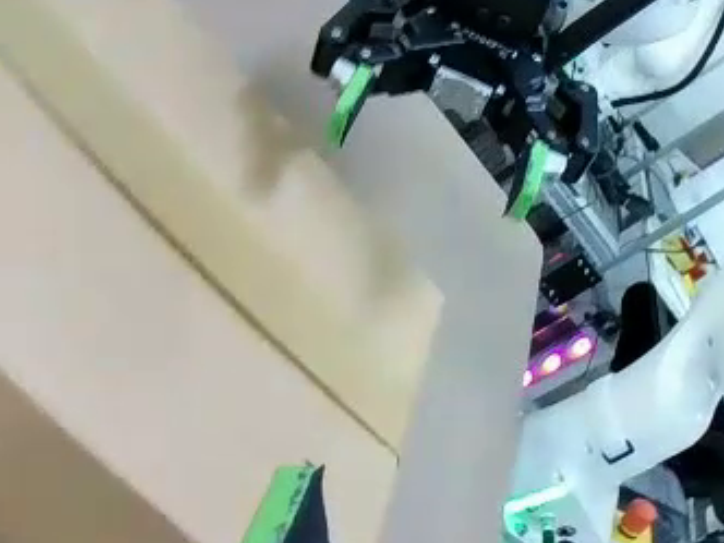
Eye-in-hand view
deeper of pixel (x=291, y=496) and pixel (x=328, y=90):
pixel (x=328, y=90)
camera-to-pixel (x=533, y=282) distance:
89.0cm
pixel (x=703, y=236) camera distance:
192.6cm
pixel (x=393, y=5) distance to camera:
41.3cm
